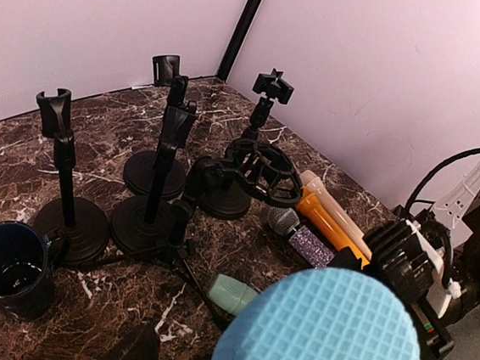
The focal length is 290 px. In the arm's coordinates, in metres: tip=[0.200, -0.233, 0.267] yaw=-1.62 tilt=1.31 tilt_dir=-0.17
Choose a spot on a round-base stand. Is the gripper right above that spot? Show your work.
Round-base stand: at (89, 234)
Spot straight below the gripper: below the image
Offset right in the image ≈ -0.127 m
Offset up in the image ≈ 0.182 m
Image right, in the arm's axes = (cos(yaw), sin(yaw)) = (cos(-1.62), sin(-1.62)) = (-0.049, -0.999)
Image up, in the arm's axes = (-sin(yaw), cos(yaw)) = (0.999, -0.049)
Move = offset right × image right + offset up × image up = -0.127 × (-0.049, -0.999) + 0.182 × (0.999, -0.049) = (0.188, 0.118) m
Goal = tip + move = (0.200, -0.233) + (0.188, 0.118) = (0.388, -0.115) m
Distance to move = √(0.188² + 0.118²) = 0.222 m
Lined up (within 0.02 m)? 0.222 ≥ 0.02, so no
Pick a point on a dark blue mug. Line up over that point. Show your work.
Dark blue mug: at (18, 266)
Spot straight below the gripper: below the image
Offset right in the image ≈ -0.198 m
Offset up in the image ≈ 0.102 m
Image right, in the arm's axes = (cos(yaw), sin(yaw)) = (cos(-1.62), sin(-1.62)) = (-0.049, -0.999)
Image up, in the arm's axes = (-sin(yaw), cos(yaw)) = (0.999, -0.049)
Move = offset right × image right + offset up × image up = -0.198 × (-0.049, -0.999) + 0.102 × (0.999, -0.049) = (0.112, 0.193) m
Goal = tip + move = (0.200, -0.233) + (0.112, 0.193) = (0.312, -0.040) m
Distance to move = √(0.112² + 0.193²) = 0.223 m
Lined up to begin with (within 0.02 m)? 0.223 ≥ 0.02, so no
